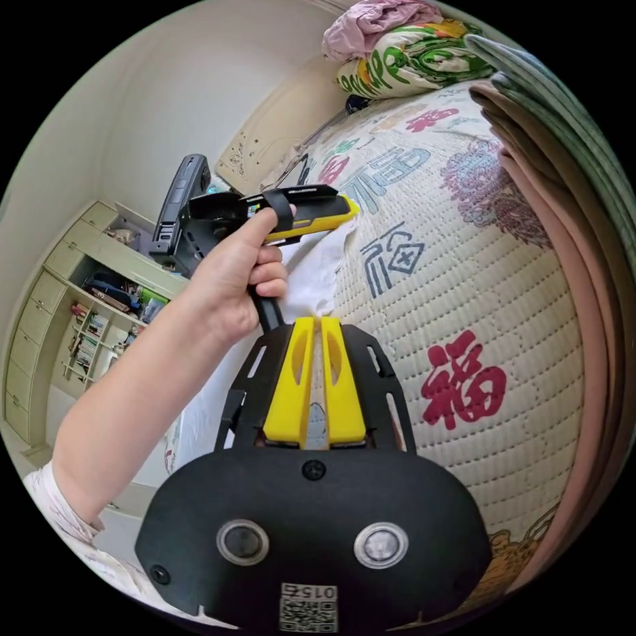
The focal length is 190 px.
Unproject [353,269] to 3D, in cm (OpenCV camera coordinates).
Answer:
(3.7, -5.1, 19.8)

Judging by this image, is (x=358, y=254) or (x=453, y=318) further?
(x=358, y=254)

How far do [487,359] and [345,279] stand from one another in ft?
0.494

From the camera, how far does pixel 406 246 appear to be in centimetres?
15.7

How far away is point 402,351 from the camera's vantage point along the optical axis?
4.90 inches

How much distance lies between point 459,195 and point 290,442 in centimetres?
22.7

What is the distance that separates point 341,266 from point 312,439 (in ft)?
0.595

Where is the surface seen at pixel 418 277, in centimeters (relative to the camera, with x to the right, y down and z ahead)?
(7.9, -3.2, 13.7)

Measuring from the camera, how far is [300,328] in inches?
4.29

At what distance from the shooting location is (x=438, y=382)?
98 millimetres

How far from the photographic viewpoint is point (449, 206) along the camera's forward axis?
0.446 ft

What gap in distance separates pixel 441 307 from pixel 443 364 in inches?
1.54

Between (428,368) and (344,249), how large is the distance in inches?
6.67

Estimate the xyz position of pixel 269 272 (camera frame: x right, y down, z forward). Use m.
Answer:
(-0.046, -0.043, 0.175)

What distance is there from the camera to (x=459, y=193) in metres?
0.132

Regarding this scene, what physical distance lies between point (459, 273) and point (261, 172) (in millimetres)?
2159

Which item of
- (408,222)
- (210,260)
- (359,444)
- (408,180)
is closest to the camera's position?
(359,444)

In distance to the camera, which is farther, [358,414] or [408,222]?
[408,222]

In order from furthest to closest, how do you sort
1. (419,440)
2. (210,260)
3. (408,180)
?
(408,180) → (210,260) → (419,440)

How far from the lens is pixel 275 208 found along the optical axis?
16.0 centimetres

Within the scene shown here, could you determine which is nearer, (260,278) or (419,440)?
(419,440)

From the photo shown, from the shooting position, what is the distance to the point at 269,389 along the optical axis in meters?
0.073

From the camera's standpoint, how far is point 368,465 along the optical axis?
0.143 feet
